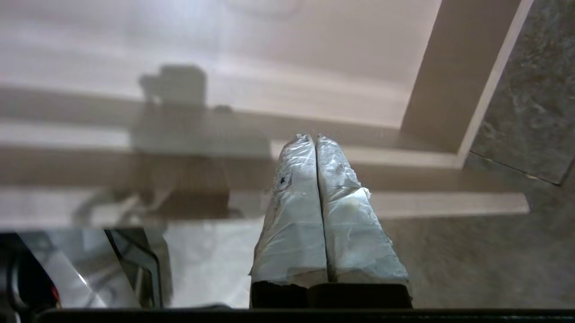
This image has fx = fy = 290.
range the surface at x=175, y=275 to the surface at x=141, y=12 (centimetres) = 63
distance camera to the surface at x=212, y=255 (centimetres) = 76
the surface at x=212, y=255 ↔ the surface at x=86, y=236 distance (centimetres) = 34
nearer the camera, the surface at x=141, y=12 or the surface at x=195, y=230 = surface at x=141, y=12
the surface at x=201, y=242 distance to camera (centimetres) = 73
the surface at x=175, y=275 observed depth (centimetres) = 75
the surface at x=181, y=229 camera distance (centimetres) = 70
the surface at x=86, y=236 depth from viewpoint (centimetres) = 47
